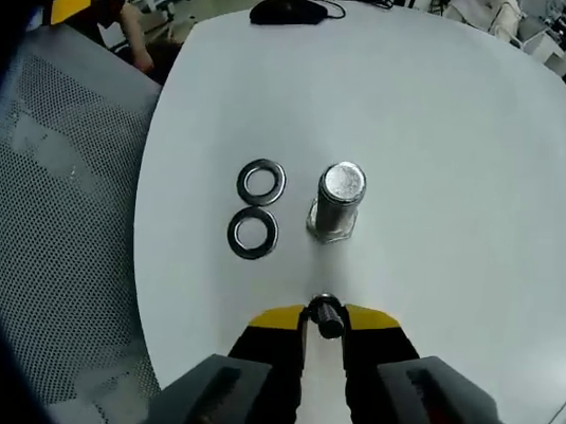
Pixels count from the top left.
Find the distance between the surface at <296, 296> and the camera. (Unit: centimeters)
13.7 cm
Say the depth of the surface at <440, 347>. (Unit: centimeters)
11.0 cm
Guess how far the surface at <323, 151> is from the lens. (Unit: centimeters)
16.4 cm
Checking: how far is the surface at <485, 299> from my camera right now (centimeters)?
11.3 cm
depth from camera for the surface at <296, 268>
(Unit: centimeters)
14.3 cm
How far off is the surface at <450, 364> from whoever took this picture (centimeters)?
10.4 cm
What's the distance from my viewpoint to the surface at <291, 184> (centimeters)?
16.0 cm
